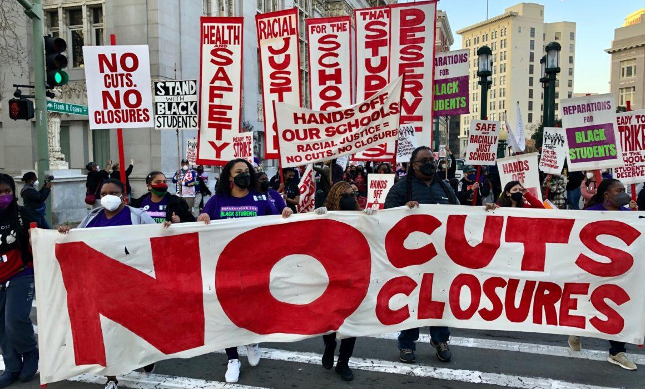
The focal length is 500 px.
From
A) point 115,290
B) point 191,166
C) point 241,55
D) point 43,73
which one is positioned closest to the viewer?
point 115,290

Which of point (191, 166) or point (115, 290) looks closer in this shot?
point (115, 290)

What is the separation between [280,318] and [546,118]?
13.2 meters

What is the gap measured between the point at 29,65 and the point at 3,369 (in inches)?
728

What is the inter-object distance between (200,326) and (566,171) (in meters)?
9.79

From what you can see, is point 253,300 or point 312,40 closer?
point 253,300

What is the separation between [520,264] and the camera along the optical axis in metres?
4.55

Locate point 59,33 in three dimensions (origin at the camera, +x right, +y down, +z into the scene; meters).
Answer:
(-10.65, -6.55, 20.30)

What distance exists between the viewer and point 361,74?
8.83 meters

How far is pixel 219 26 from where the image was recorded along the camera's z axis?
8.12 meters

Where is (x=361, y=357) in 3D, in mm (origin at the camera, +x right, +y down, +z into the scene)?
(379, 1571, 4836)

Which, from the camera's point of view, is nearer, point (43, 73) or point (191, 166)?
point (43, 73)

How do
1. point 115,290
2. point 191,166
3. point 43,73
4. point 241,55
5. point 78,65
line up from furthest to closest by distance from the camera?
point 78,65, point 191,166, point 43,73, point 241,55, point 115,290

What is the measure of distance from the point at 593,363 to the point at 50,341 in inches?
186

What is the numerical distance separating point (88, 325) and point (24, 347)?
2.31 feet

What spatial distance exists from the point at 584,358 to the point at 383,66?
18.3 ft

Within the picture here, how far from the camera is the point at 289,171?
33.0 feet

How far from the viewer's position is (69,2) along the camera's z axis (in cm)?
1991

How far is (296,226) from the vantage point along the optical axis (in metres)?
4.46

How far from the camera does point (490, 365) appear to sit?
15.1 ft

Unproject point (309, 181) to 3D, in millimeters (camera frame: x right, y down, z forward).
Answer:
(-190, -190, 7621)

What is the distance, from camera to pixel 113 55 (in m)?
6.58

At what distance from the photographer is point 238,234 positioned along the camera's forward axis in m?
4.42
